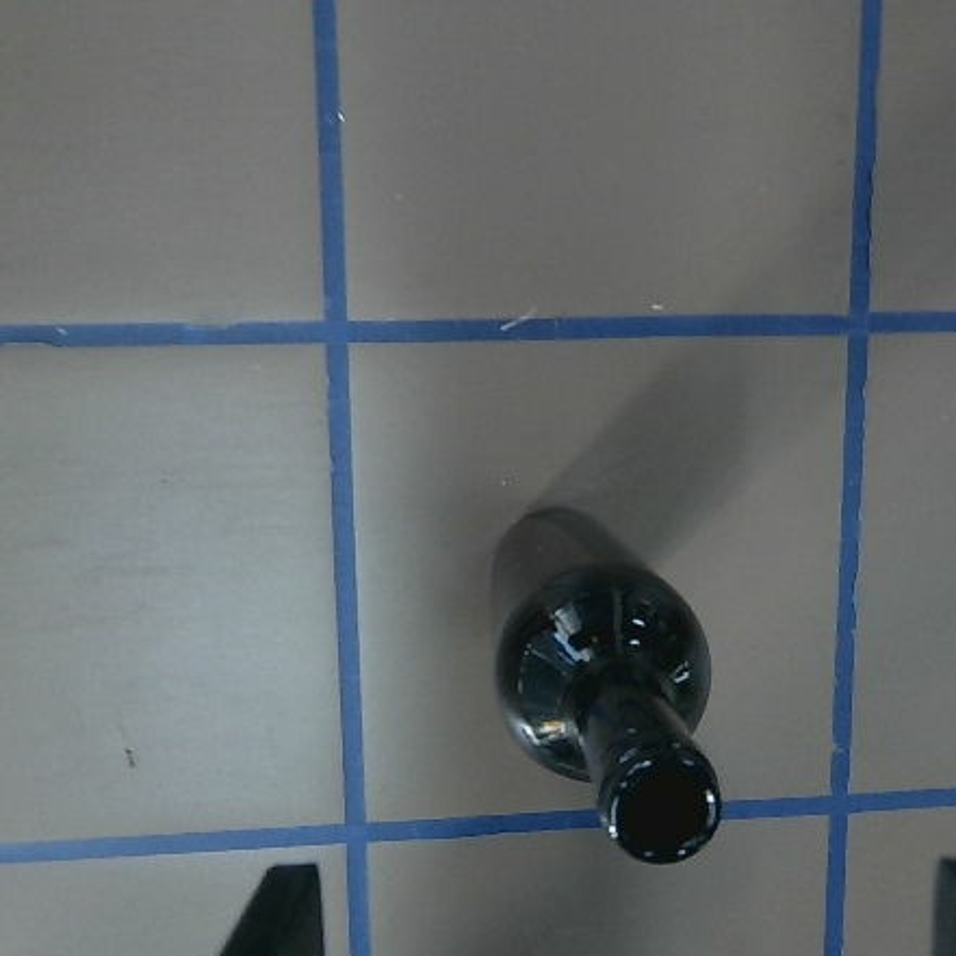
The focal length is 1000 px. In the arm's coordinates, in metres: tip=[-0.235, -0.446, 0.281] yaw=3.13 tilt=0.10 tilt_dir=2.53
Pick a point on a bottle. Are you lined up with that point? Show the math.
Bottle: at (603, 666)
Spot straight below the gripper: (544, 636)
Gap right in the image ≈ 0.016 m
Gap up in the image ≈ -0.006 m
Image right, in the arm's axes = (cos(yaw), sin(yaw)) = (cos(3.13), sin(3.13)) = (-1.000, 0.012)
Image up, in the arm's axes = (-sin(yaw), cos(yaw)) = (-0.012, -1.000)
Move = gap right · image right + gap up · image up = 0.016 · (-1.000, 0.012) + (-0.006) · (-0.012, -1.000) = (-0.016, 0.006) m
Target = tip + move = (-0.235, -0.446) + (-0.016, 0.006) = (-0.251, -0.440) m
Distance to move = √((-0.016)² + 0.006²) = 0.017 m
Lined up (within 0.02 m)? 0.017 < 0.02, so yes
